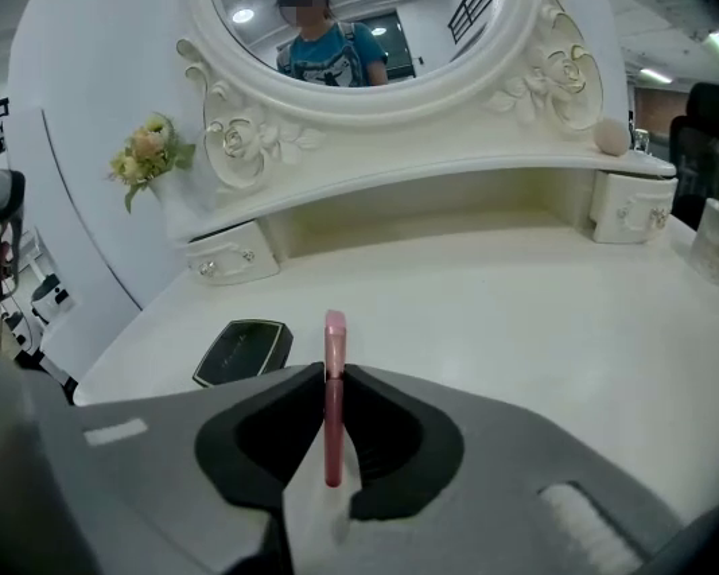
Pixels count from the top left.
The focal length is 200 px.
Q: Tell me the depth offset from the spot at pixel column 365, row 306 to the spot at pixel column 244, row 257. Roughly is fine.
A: 5 cm
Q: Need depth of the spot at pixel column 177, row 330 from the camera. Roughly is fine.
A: 20 cm
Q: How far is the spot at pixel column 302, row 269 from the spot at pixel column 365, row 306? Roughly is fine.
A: 11 cm
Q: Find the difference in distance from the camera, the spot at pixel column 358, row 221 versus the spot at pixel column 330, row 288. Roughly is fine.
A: 11 cm
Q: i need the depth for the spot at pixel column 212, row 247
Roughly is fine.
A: 22 cm
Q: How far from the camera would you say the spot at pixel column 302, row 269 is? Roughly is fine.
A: 25 cm
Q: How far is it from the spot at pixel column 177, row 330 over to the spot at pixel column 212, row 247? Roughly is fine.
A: 12 cm
